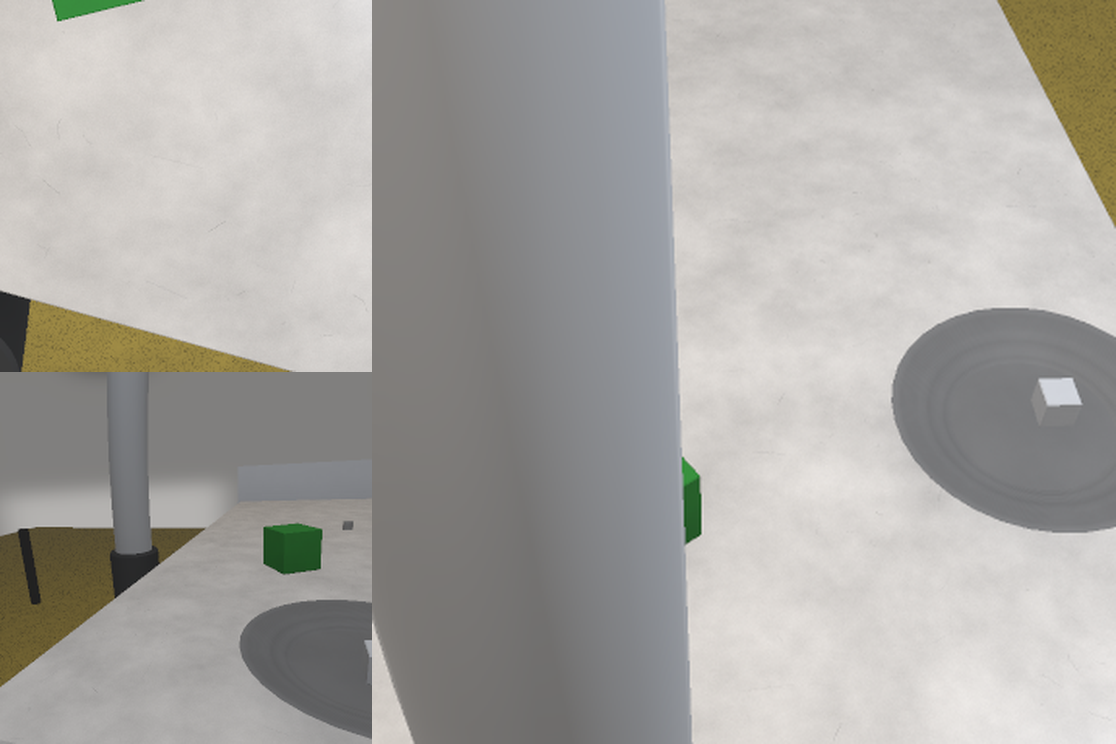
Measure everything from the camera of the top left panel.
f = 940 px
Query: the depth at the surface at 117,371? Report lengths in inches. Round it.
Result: Looks like 59in.
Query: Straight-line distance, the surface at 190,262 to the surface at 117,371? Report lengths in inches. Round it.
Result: About 39in, straight-line.
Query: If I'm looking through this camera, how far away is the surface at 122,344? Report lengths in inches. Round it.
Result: It's 58in away.
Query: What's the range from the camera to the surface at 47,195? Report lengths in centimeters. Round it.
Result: The depth is 50cm.
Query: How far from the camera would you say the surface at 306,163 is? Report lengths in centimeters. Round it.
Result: 51cm.
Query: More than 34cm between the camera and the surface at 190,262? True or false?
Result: true
